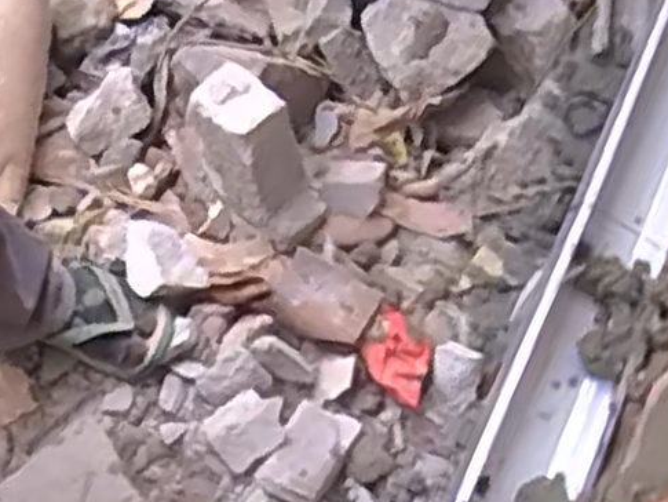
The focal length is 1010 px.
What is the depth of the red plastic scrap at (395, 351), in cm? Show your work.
Endpoints: (385, 305), (416, 410)
True size: about 12.7 cm
Size in pixels = sqrt((416 - 385)^2 + (410 - 305)^2) = 109 px
Depth = focal length * true size / size in pixels = 1010 * 12.7 / 109 = 117.7 cm
